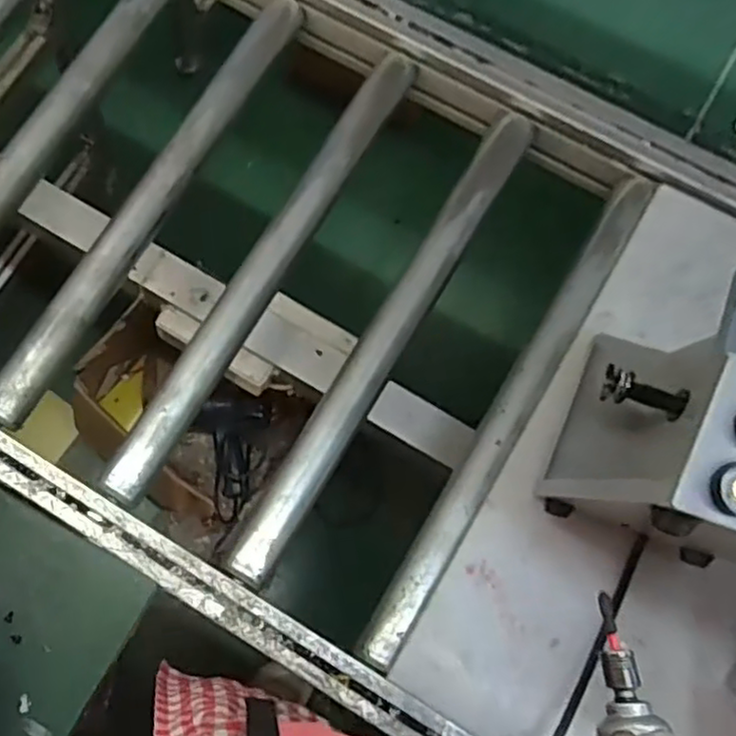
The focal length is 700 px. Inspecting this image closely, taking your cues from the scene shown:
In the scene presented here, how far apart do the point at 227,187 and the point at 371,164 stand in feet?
1.036

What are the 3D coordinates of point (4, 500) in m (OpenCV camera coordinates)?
(-0.341, 0.125, 0.585)

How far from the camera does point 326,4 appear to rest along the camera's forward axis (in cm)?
85.8

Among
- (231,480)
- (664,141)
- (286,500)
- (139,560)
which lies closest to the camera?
(139,560)

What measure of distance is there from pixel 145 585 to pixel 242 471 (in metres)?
0.642

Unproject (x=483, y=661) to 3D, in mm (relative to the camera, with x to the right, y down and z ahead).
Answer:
(97, 271, 650)

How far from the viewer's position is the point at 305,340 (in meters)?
0.946

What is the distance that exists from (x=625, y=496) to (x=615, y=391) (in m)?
0.090

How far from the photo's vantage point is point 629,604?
2.286 ft

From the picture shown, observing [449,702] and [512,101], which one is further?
[512,101]

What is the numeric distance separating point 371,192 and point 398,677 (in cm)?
119.7

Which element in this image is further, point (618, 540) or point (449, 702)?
point (618, 540)

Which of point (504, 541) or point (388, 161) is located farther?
point (388, 161)

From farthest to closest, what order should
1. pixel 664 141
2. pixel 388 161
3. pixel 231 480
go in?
pixel 388 161 → pixel 231 480 → pixel 664 141

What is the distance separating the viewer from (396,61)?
846 millimetres

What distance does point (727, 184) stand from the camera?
87.0cm

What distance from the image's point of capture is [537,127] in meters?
0.874

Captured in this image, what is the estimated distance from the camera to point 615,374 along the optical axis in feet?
2.159

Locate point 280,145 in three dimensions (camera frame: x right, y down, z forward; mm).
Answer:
(-210, -470, 1568)

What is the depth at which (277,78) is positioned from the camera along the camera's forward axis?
1.517m

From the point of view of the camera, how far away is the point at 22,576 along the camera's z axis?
0.570 m

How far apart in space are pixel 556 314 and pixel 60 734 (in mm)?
647

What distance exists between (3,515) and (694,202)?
2.537 ft
